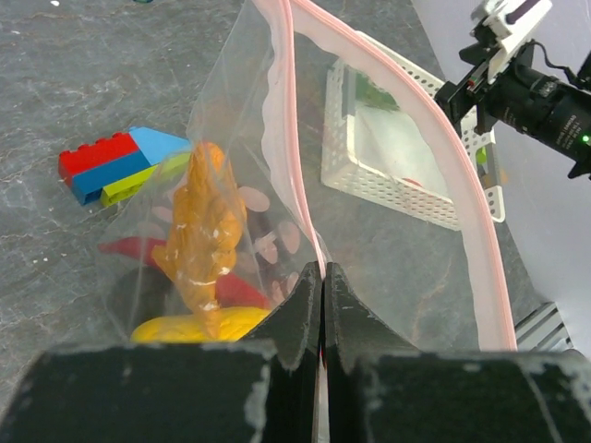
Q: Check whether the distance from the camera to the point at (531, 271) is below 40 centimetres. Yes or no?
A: no
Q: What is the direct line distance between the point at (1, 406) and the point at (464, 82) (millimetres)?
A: 467 millimetres
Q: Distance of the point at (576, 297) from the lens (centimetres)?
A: 68.4 centimetres
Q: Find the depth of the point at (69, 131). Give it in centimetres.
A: 39.5 centimetres
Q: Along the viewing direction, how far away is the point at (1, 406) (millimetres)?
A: 313 millimetres
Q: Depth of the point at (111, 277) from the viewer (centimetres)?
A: 37.2 centimetres
